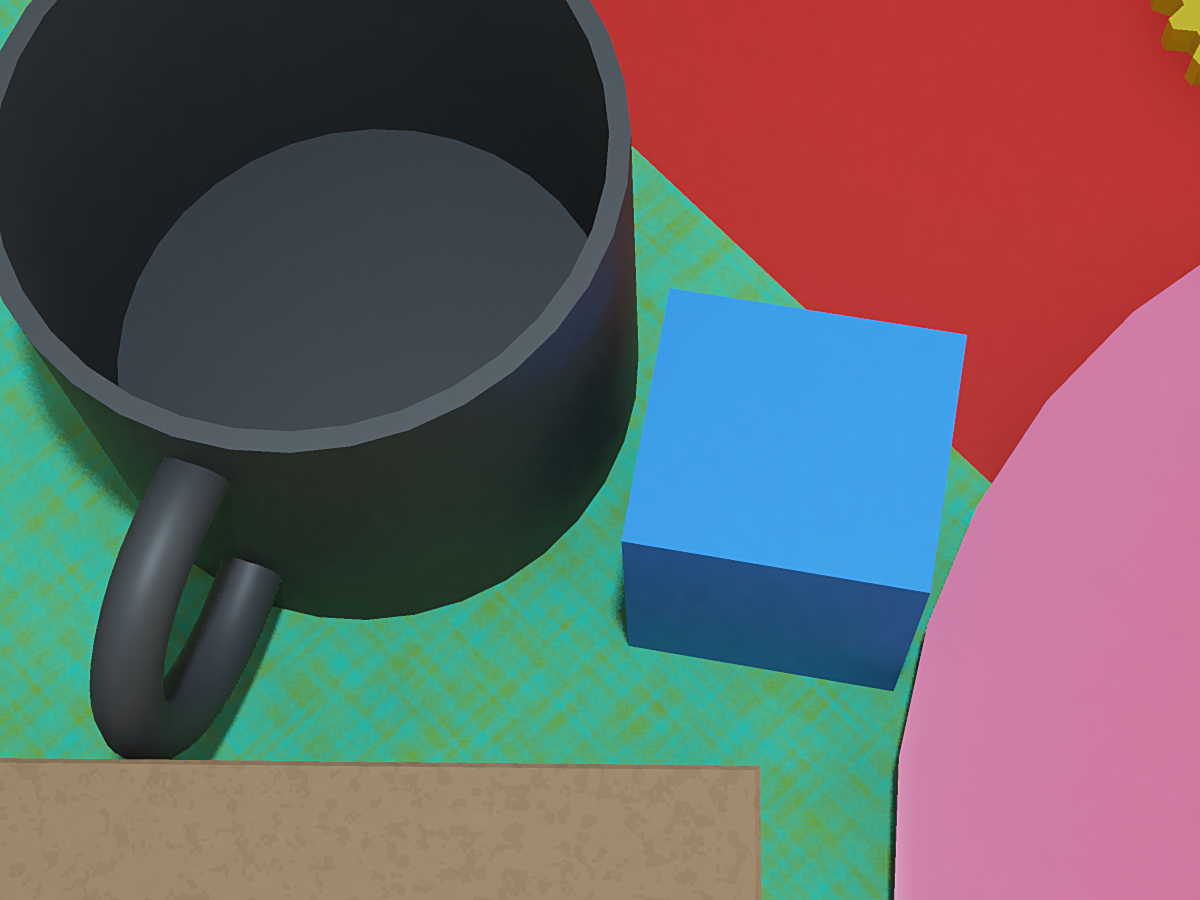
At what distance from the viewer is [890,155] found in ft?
1.304

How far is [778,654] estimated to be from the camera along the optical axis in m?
0.354

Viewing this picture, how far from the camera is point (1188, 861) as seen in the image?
0.345 meters

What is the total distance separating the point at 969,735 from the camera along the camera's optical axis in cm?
34.4

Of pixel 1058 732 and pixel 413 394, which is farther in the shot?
pixel 413 394

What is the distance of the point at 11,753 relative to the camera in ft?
1.189

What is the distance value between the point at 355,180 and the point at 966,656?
0.439 feet

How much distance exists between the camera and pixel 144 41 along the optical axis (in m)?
0.345

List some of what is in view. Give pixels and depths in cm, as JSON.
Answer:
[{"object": "block", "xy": [789, 488], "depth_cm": 31.6}]

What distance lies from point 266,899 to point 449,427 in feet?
0.220

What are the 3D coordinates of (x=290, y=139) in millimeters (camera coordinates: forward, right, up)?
(393, -54, 54)

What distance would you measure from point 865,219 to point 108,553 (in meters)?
0.141

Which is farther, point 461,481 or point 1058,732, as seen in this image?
point 1058,732

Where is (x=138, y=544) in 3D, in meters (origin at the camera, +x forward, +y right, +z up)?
(0.300, -0.061, -0.013)

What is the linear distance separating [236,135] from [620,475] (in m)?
0.087

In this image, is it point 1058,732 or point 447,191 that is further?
point 447,191

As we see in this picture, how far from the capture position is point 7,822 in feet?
0.999

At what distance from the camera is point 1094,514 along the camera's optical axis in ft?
1.170
